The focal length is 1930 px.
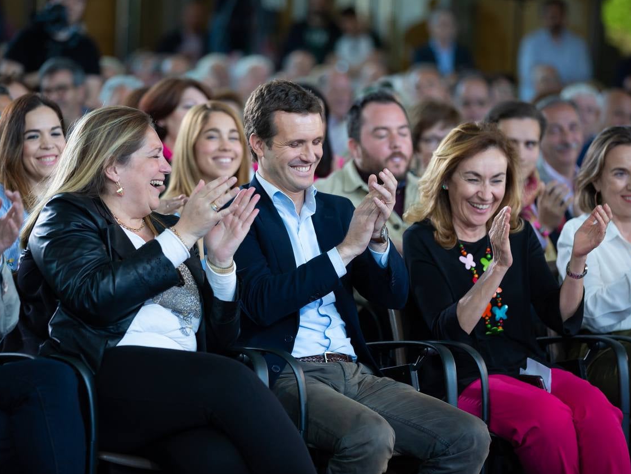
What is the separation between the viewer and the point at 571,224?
795 cm

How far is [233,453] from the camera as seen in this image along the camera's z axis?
5415 millimetres

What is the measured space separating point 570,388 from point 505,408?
0.47 m

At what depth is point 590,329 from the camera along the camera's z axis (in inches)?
306

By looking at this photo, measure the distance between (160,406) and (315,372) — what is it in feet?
3.39

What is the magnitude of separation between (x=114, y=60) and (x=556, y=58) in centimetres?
497

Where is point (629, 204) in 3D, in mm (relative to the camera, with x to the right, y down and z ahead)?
(1314, -138, 8114)

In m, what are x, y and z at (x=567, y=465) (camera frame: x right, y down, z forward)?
(0.83, 0.75, 6.35)

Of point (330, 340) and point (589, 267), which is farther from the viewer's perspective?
point (589, 267)

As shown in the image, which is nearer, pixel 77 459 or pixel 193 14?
pixel 77 459

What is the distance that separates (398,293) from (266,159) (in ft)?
2.15

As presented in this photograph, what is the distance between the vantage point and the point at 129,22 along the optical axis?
24749 mm

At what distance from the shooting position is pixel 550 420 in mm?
6399

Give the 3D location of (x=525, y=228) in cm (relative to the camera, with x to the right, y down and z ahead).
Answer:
(82, -3, 757)

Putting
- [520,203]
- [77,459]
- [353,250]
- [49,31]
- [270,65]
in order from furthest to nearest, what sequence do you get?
[270,65]
[49,31]
[520,203]
[353,250]
[77,459]

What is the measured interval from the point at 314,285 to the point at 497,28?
20101 millimetres

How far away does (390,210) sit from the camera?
6.14 metres

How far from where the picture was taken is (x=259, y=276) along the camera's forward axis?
6.37 m

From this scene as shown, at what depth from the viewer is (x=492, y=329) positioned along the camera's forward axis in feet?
23.4

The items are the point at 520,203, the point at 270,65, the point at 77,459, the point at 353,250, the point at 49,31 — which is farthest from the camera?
the point at 270,65

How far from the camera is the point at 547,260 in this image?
839cm

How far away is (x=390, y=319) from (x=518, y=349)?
49 centimetres

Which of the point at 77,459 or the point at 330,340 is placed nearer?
the point at 77,459
